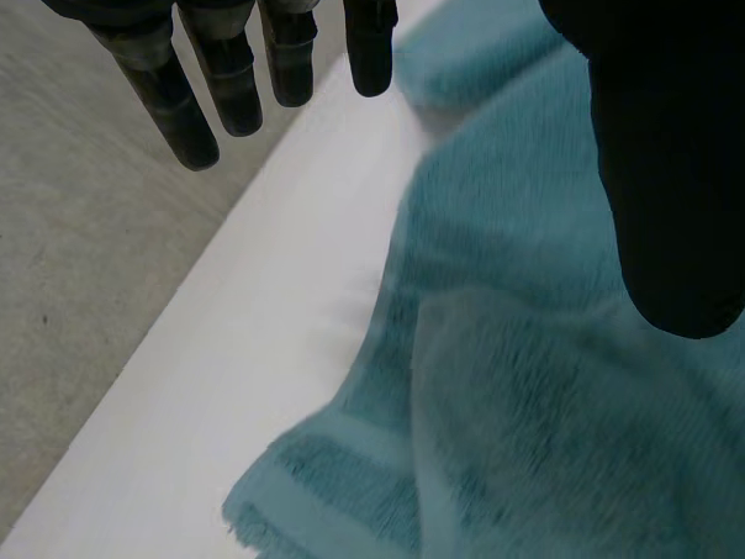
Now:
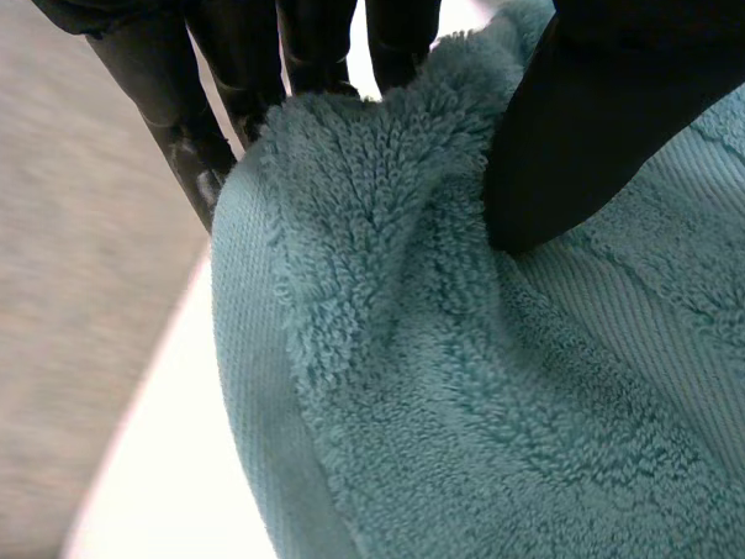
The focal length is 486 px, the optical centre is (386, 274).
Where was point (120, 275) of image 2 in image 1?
[55, 345]
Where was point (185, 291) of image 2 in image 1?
[123, 367]
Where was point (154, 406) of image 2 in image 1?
[64, 492]
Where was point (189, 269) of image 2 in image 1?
[131, 344]
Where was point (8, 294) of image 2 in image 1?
out of view
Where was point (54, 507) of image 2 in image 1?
out of view
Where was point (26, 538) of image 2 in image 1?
out of view
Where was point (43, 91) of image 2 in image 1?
[10, 159]
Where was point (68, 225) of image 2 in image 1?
[9, 290]
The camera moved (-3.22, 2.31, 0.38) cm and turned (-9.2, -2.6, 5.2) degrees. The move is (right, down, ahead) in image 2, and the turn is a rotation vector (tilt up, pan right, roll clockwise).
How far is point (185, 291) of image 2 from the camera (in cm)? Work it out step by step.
Same point in image 1: (123, 367)
Lens distortion: small
Without the rotation = (123, 367) rotated by (9.2, 2.6, -5.2) degrees = (161, 308)
Shift in x = 161 − 185 = -24 px
Pixels from centre = 161 − 386 = -225 px
Depth = (focal length × move right − pixels from centre × move ahead) ÷ shift = (486 × (-3.22) − (-225) × 0.38) ÷ (-24) = (-1564.92 − (-85.5)) ÷ (-24) = -1479.42 ÷ (-24) = 61.6 cm
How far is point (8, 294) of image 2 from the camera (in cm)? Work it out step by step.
Same point in image 1: out of view, so can't triangulate
Depth by eye ≈ 50.3 cm
